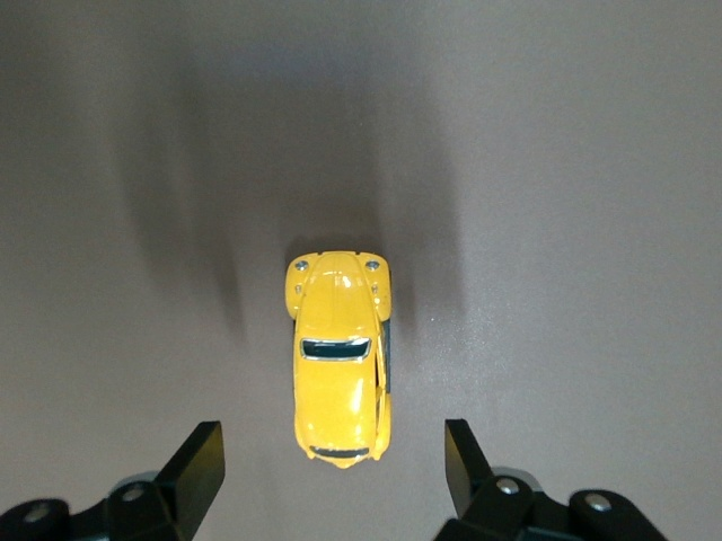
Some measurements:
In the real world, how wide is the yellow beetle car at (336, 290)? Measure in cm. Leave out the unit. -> 3.8
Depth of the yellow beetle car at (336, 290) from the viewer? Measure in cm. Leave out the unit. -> 16.6
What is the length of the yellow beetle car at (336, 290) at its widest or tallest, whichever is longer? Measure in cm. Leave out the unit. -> 8.7
